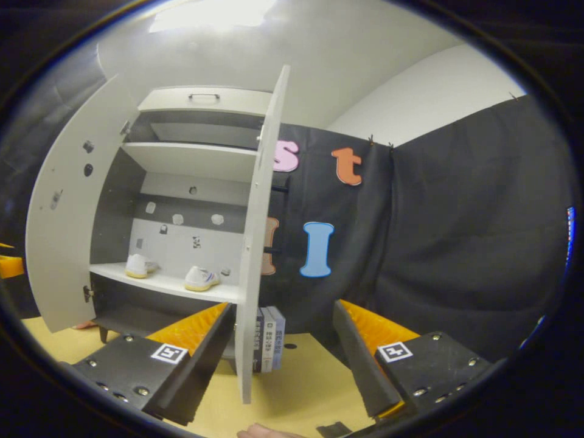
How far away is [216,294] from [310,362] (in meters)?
0.508

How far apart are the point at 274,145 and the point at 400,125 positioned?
148.7 centimetres

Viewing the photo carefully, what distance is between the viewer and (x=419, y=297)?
30.01 inches

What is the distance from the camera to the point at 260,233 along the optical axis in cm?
22.7

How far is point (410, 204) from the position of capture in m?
0.975

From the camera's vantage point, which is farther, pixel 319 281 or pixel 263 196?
pixel 319 281

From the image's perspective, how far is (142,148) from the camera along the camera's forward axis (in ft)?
1.540

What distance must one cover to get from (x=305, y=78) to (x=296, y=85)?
0.150 metres

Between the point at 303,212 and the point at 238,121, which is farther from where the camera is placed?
the point at 303,212

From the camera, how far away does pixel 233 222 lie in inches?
29.63

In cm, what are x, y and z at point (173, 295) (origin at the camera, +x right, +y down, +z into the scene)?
(-45.7, 33.7, 59.6)

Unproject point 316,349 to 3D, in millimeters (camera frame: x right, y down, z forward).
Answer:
(121, 668, 693)

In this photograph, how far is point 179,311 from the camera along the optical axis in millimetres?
587

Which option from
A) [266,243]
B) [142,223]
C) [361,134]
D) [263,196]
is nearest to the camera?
[263,196]

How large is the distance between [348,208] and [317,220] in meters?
0.206

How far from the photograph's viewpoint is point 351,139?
1.164 m

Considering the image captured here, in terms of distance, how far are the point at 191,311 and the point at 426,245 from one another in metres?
1.131

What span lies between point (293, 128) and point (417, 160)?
808mm

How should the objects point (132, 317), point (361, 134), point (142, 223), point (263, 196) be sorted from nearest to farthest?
1. point (263, 196)
2. point (132, 317)
3. point (142, 223)
4. point (361, 134)

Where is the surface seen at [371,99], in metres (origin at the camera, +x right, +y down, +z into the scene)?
(0.873, -1.452, 1.585)

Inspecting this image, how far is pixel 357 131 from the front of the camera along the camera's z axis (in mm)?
1738

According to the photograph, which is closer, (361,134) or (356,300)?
(356,300)

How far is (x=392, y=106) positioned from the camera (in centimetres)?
129.5
